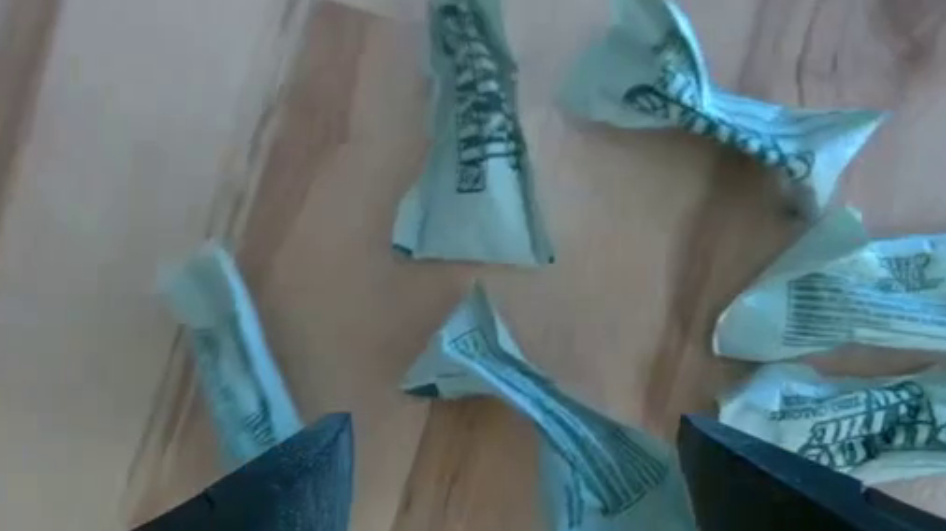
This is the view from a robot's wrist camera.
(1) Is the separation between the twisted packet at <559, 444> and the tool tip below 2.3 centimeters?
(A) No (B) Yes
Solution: (B) Yes
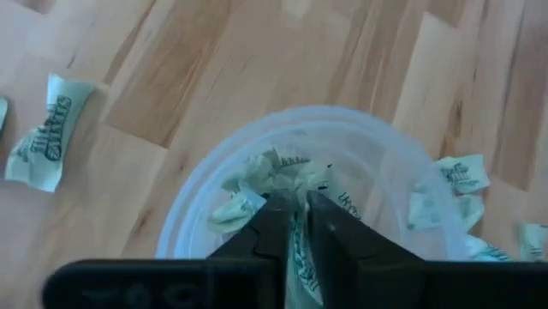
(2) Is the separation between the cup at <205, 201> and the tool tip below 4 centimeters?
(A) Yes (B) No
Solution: (B) No
